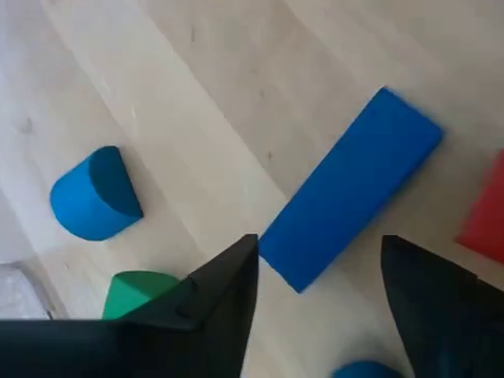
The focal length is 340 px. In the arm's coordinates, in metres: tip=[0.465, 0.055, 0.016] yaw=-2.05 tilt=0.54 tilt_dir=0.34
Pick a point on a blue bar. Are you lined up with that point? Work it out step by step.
Blue bar: pixel (354, 189)
Spot straight below the gripper: (327, 250)
Offset right in the image ≈ 0.010 m
Offset up in the image ≈ 0.020 m
Image right, in the arm's axes = (cos(yaw), sin(yaw)) = (cos(-2.05), sin(-2.05)) = (-0.461, -0.887)
Image up, in the arm's axes = (-sin(yaw), cos(yaw)) = (0.887, -0.461)
Move = offset right · image right + offset up · image up = 0.010 · (-0.461, -0.887) + 0.020 · (0.887, -0.461) = (0.013, -0.018) m
Goal = tip + move = (0.465, 0.055) + (0.013, -0.018) = (0.478, 0.037) m
Distance to move = √(0.013² + (-0.018)²) = 0.022 m
Lined up (within 0.02 m)? 0.022 ≥ 0.02, so no
